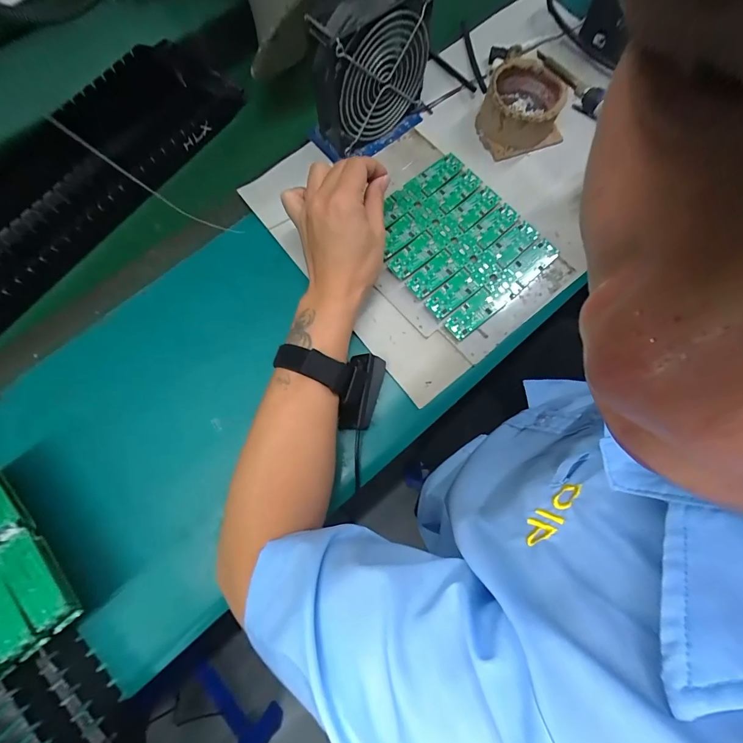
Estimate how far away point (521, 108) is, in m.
0.399
